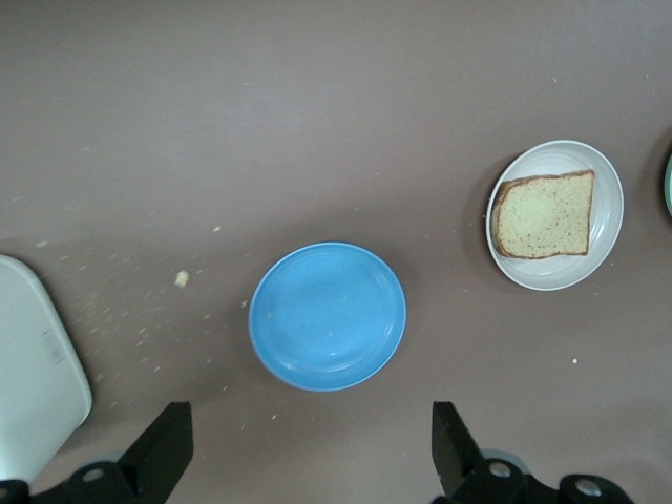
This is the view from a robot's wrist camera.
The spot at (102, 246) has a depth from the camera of 48 cm.
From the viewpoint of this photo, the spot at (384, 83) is 49 cm away.
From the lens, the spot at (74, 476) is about 10 cm away.
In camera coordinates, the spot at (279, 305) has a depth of 52 cm.
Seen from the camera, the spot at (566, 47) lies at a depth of 51 cm.
